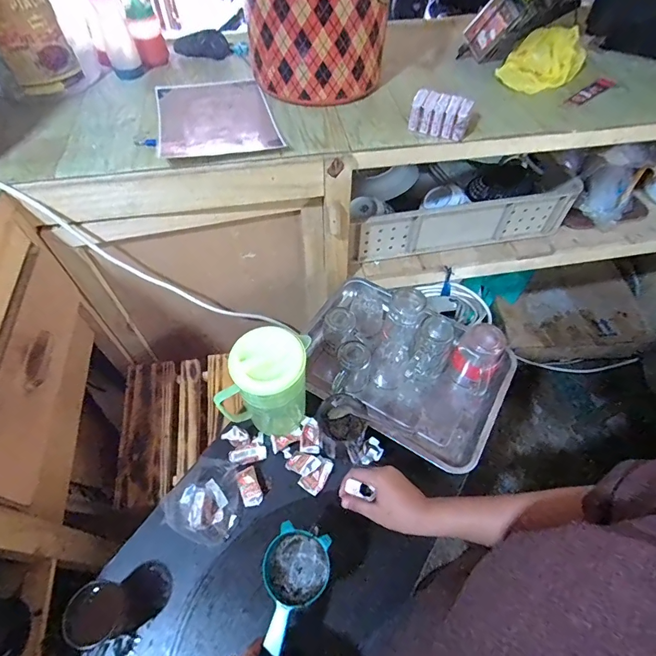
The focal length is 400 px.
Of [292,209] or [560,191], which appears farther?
[560,191]

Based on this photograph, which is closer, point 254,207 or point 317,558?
point 317,558

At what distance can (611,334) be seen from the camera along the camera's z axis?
142.9 centimetres

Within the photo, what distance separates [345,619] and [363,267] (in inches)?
27.73

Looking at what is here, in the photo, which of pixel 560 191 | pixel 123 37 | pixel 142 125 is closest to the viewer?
pixel 142 125

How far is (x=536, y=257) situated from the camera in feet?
3.434

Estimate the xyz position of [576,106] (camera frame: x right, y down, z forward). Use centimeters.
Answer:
(50.1, -44.5, 80.5)

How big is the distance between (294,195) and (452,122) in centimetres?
30.7

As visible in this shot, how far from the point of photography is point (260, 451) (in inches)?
27.20

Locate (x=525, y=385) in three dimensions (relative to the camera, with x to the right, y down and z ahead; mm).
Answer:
(749, 218, 1514)

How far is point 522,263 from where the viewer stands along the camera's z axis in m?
1.048

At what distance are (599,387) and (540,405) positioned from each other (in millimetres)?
203

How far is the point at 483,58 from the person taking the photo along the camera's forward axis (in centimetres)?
89.8

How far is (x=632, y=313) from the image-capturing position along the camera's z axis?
1517mm

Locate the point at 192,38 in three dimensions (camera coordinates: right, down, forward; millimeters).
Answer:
(-313, -669, 926)

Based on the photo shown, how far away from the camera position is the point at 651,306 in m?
1.464

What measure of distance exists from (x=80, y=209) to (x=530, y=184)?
100.8 centimetres

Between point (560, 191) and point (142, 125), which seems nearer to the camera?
point (142, 125)

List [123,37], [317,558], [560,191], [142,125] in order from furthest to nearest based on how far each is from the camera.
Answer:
[560,191], [123,37], [142,125], [317,558]

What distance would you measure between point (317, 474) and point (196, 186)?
1.768 ft

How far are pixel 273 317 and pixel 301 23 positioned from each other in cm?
60.0

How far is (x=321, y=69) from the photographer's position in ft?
2.415

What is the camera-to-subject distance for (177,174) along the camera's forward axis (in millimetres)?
686
